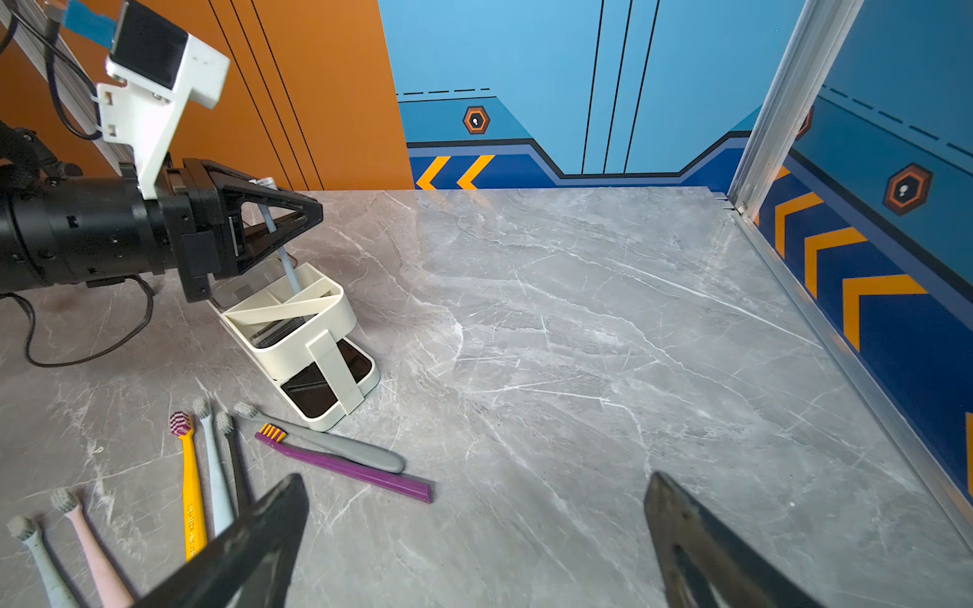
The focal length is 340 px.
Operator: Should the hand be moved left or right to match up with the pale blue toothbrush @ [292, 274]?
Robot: left
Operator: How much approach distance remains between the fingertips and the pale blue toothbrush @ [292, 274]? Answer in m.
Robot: 0.219
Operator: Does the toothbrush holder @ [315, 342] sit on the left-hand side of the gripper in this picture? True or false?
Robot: true
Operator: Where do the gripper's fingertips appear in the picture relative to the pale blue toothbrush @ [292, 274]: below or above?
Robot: below
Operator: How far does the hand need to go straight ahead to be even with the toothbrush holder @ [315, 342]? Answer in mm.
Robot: 166
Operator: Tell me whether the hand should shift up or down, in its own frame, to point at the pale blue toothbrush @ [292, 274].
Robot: down
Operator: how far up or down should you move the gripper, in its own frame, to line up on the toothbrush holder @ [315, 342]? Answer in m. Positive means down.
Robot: 0.065
